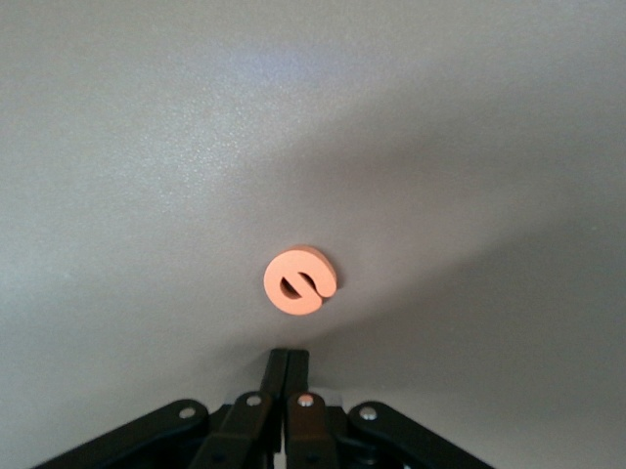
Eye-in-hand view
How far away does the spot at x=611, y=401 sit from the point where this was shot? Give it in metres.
0.148 metres or so.
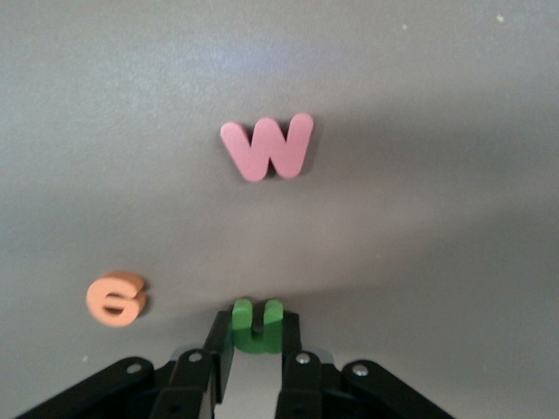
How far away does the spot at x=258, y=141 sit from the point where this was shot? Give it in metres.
0.134 metres or so.
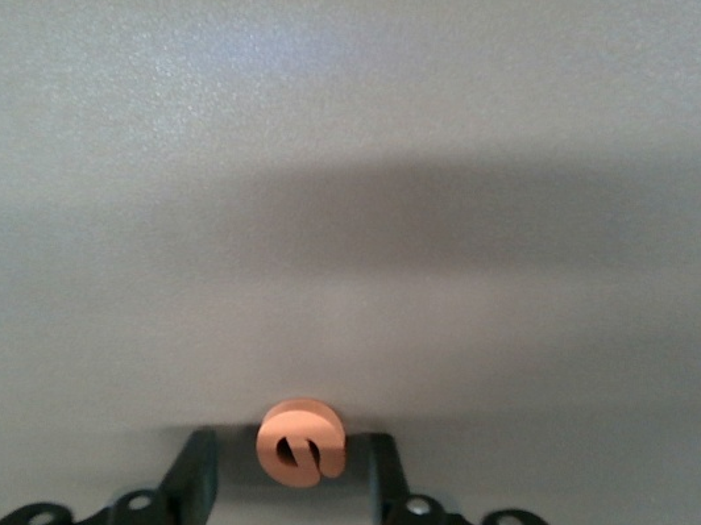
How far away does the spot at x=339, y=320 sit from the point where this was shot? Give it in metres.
0.145 metres or so.
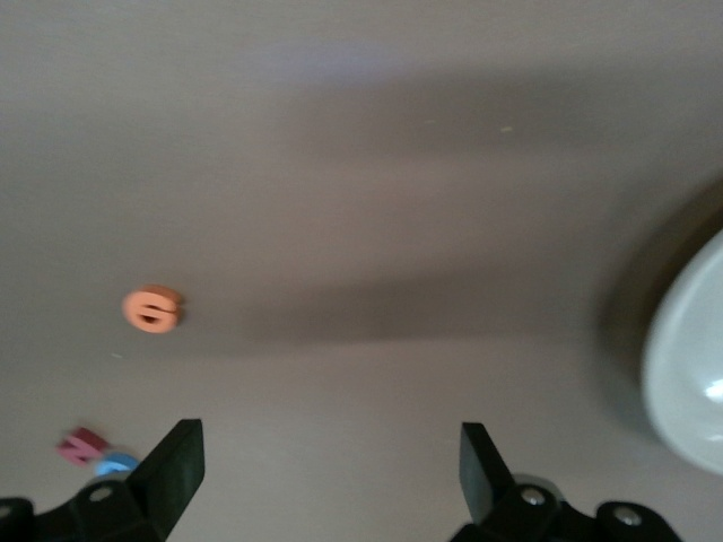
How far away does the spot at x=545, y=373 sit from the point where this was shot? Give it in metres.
0.249 metres or so.
